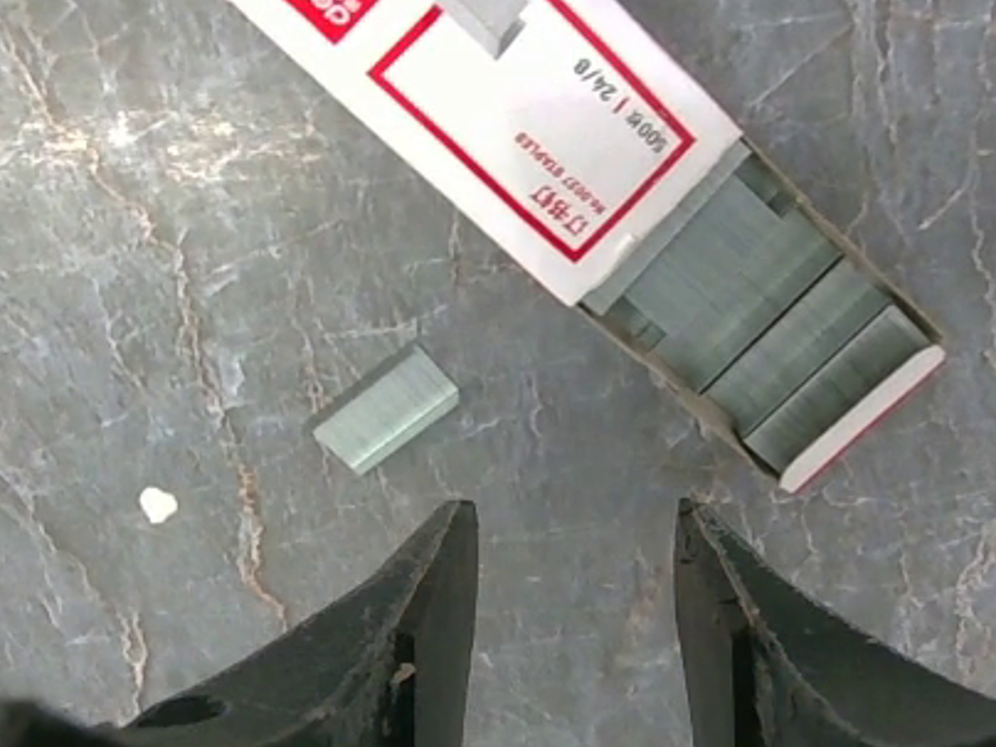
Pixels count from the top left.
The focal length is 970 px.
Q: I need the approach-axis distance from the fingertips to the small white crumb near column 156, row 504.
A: 1.8 centimeters
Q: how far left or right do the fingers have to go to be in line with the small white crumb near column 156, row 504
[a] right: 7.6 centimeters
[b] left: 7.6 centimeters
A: b
